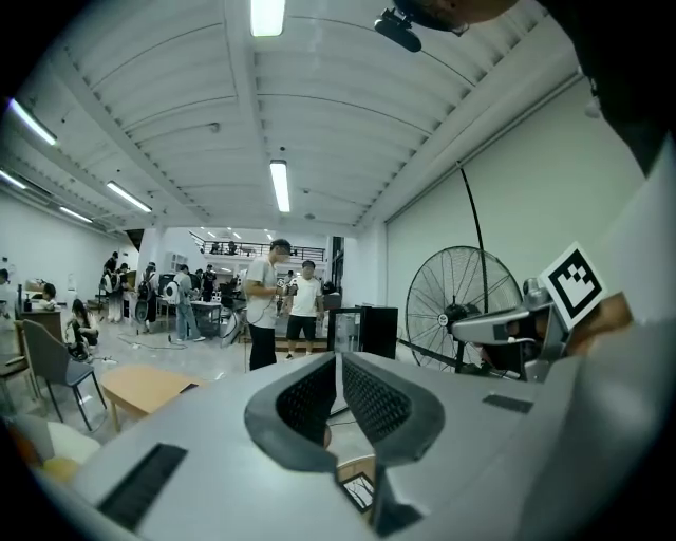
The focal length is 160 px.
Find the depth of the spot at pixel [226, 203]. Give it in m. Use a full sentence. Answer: The spot at pixel [226, 203] has a depth from the camera of 2.92 m.
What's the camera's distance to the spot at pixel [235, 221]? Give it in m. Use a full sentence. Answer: Relative to the camera, the spot at pixel [235, 221] sits at a depth of 3.57 m.
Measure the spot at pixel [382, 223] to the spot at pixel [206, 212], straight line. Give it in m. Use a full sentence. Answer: The spot at pixel [382, 223] and the spot at pixel [206, 212] sit about 4.25 m from each other.
